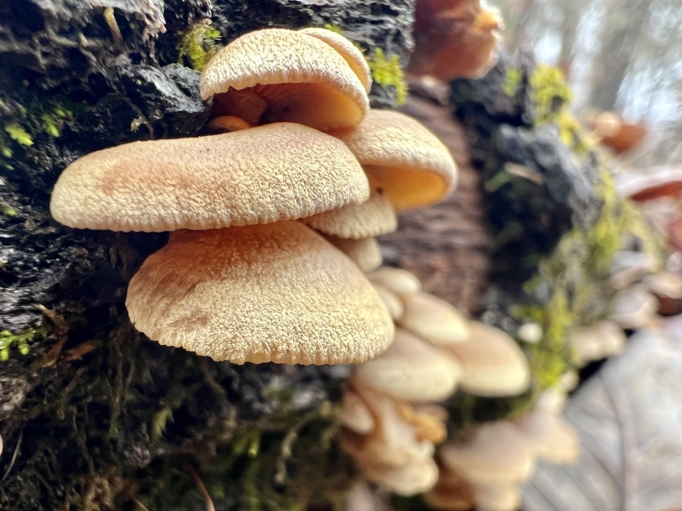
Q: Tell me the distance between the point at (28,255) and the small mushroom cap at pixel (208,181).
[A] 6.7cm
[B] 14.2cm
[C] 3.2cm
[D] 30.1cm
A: [C]
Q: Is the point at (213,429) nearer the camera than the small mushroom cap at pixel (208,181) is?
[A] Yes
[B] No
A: [B]
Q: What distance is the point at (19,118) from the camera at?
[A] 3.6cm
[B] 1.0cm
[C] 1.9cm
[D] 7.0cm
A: [D]
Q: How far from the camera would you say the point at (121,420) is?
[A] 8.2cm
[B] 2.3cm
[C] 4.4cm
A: [A]
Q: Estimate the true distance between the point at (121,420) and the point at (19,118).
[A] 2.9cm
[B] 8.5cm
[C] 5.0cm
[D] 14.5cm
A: [C]
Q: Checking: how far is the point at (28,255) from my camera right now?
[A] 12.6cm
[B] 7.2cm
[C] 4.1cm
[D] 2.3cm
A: [B]
